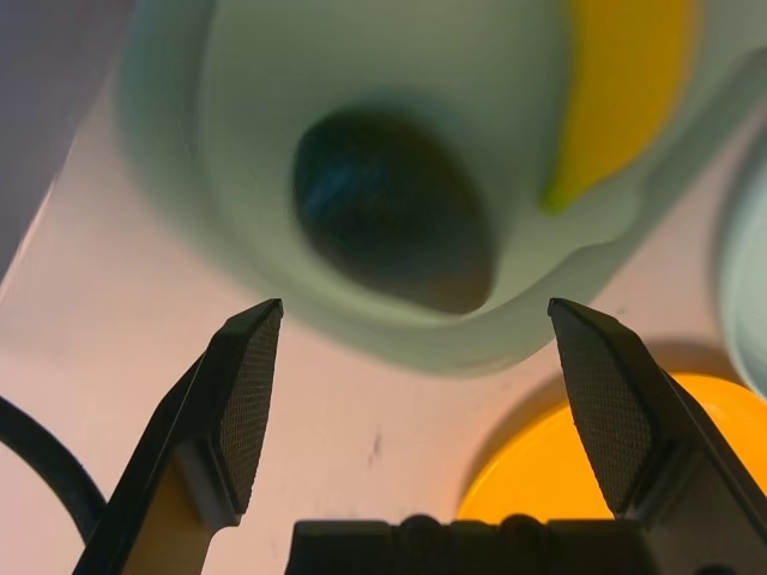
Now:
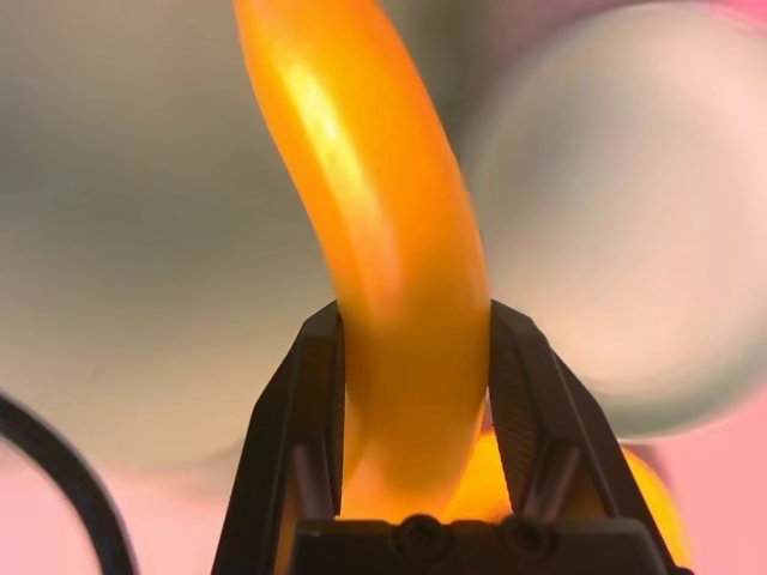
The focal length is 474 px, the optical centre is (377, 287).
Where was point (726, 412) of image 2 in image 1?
out of view
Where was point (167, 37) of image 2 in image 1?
out of view
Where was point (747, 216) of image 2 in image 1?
out of view
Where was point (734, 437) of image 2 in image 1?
out of view
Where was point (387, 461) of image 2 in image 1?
out of view
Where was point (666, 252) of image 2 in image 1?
out of view
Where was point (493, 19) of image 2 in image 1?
out of view
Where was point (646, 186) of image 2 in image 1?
out of view
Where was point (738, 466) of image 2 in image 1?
out of view
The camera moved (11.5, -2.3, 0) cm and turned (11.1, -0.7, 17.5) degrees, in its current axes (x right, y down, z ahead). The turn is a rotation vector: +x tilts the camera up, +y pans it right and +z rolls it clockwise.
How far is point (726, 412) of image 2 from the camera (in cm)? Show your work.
Match in image 1: out of view, so can't triangulate
Estimated depth ≈ 22.9 cm
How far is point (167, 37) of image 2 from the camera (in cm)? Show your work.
Match in image 1: out of view, so can't triangulate
Estimated depth ≈ 19.1 cm
